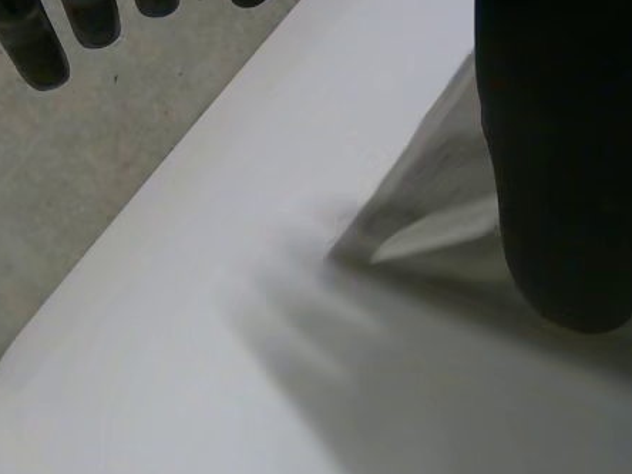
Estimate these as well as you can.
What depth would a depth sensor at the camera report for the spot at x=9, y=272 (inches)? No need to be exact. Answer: 24in
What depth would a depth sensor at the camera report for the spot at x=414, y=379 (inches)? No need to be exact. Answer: 8in
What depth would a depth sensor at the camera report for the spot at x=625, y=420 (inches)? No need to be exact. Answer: 6in
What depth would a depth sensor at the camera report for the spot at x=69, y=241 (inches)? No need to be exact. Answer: 25in
